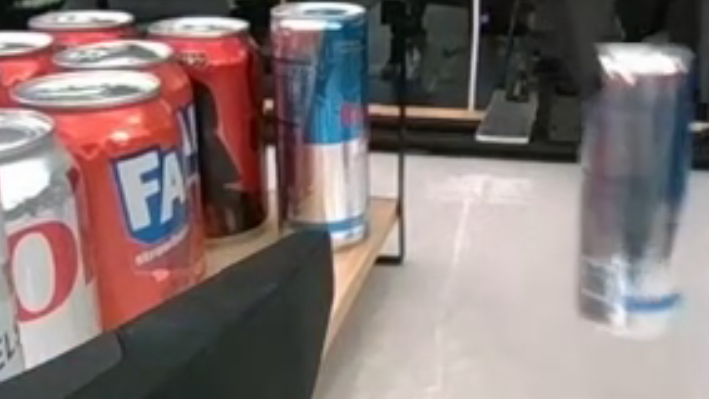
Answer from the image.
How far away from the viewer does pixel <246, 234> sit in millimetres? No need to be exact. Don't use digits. four hundred eighty-four millimetres
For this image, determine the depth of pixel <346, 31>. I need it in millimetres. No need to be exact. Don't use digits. four hundred thirty-two millimetres
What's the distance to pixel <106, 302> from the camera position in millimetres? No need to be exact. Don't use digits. three hundred thirty-two millimetres
